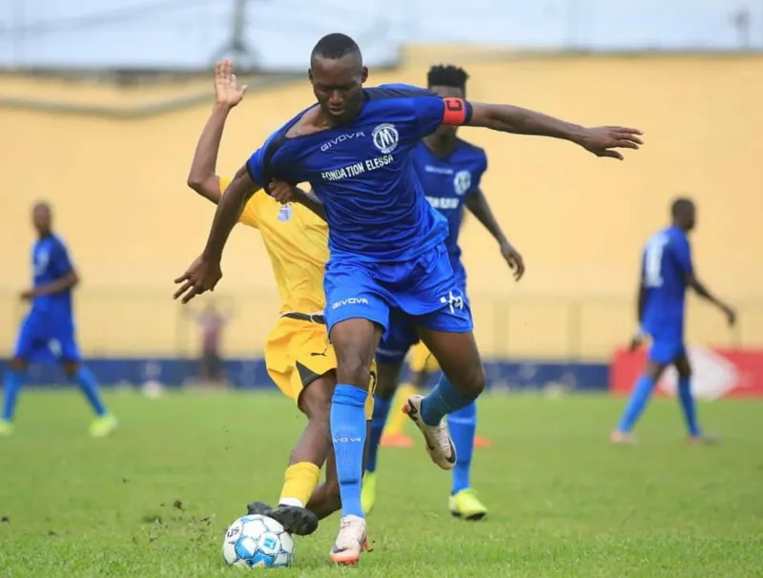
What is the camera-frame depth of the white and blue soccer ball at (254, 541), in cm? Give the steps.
Edge pixels: (222, 543), (294, 542)
Real span parallel to the image plane ≈ 31.5 cm
Apparent span = √((294 − 222)² + (543 − 542)²) = 72 px
Focal length ≈ 2870 px
Distance = focal length × real span ÷ apparent span = 2870 × 31.5 ÷ 72 = 1255.6 cm
